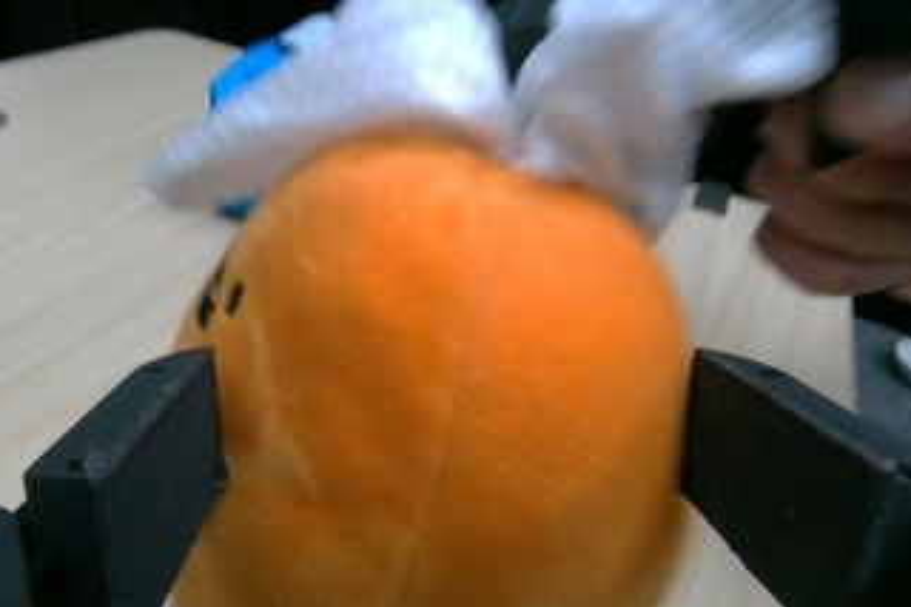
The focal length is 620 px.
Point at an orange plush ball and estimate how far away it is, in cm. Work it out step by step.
Position in the image: (434, 317)
Edges: (224, 408), (683, 418)
Span in the image = √((683 - 224)² + (418 - 408)²) = 459 px
True span ≈ 6.9 cm
Depth = focal length × true span / span in the image = 620 × 6.9 / 459 = 9.3 cm
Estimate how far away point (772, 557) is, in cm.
7.7
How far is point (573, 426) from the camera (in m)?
0.088
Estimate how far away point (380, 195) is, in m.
0.099
